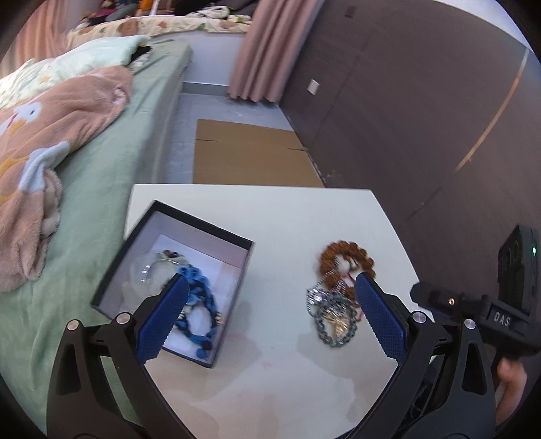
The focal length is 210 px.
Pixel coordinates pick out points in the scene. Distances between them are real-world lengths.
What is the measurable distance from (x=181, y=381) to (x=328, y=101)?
4.274 feet

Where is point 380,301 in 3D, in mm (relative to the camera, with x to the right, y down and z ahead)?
(49, 38, 78)

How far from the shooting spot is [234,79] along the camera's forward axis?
4.202 ft

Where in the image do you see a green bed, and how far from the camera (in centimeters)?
[118, 162], 26.4 centimeters

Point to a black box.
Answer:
(237, 270)

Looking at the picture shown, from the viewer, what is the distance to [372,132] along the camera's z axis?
0.797 meters

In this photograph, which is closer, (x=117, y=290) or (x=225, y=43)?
(x=117, y=290)

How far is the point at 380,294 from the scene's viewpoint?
0.269ft

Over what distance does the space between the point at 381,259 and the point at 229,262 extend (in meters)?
0.250

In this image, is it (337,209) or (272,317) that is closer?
(272,317)

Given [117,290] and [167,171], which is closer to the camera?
[117,290]

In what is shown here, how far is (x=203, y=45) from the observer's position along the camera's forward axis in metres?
1.082

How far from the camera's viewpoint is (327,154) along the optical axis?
110.9 cm

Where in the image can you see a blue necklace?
[200, 304]

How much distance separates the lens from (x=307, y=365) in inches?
7.23

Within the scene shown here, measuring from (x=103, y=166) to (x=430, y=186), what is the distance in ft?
2.908

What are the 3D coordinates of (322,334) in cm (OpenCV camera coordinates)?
(6.1, 13.6, 20.9)

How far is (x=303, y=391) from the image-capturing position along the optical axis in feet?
0.531

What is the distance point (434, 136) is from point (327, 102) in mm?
708

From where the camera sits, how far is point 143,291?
165mm
